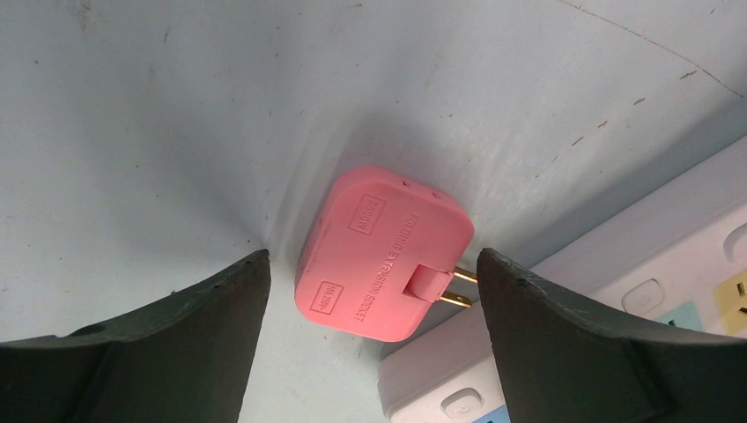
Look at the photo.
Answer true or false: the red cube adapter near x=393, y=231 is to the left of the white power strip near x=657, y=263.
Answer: True.
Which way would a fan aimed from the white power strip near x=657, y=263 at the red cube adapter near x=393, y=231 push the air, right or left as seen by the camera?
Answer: Left.
